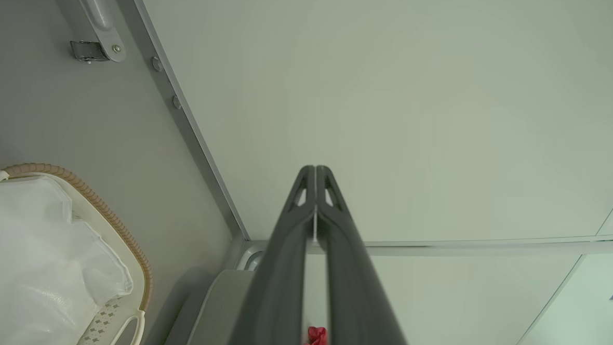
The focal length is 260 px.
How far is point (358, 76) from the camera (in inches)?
21.67

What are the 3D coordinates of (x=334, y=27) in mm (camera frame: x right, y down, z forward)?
(58, -297, 498)

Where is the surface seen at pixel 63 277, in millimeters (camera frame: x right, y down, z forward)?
(-376, 164, 380)

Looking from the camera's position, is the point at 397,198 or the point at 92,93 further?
the point at 397,198

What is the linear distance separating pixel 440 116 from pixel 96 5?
0.715m

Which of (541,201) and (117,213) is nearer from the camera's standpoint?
(117,213)

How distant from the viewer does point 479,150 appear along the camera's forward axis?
0.605 meters

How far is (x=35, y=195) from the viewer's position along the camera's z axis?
302 millimetres

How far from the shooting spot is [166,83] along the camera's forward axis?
68.4cm

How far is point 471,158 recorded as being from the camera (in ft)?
2.036

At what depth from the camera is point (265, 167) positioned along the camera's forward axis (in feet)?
2.445

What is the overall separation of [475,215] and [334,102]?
54.2 cm

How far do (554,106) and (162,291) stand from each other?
3.289ft

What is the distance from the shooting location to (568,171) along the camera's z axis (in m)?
0.592

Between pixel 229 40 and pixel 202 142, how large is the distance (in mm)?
300

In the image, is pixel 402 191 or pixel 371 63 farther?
pixel 402 191

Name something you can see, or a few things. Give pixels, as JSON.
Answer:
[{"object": "red clothing", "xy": [315, 342]}]

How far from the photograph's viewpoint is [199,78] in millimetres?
606
